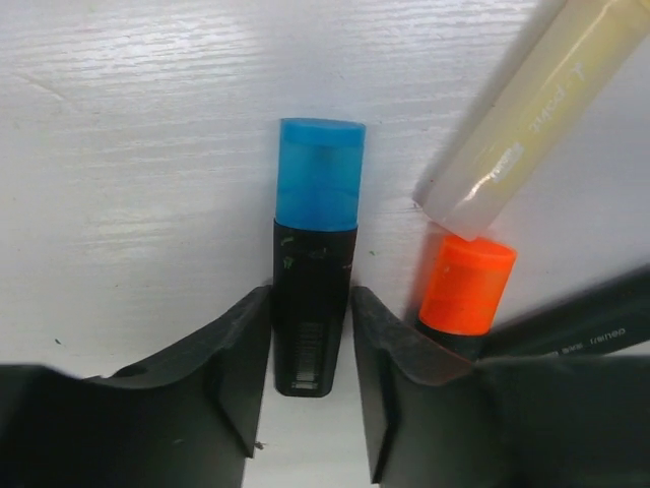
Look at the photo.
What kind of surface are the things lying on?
They are lying on a white, slightly shiny surface with a faint grain and a few dark specks.

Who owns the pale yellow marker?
I can't tell who owns it from the photo.

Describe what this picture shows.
Two dark gripper jaws are on either side of a short black marker with a blue cap, while a pale yellow marker, an orange-capped dark one and another dark pen-like object lie to the right.

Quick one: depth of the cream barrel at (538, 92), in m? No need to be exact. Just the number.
0.11

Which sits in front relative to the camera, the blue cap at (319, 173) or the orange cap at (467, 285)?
blue cap

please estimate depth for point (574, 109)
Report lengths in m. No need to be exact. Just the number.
0.11

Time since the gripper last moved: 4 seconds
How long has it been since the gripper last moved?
4 seconds

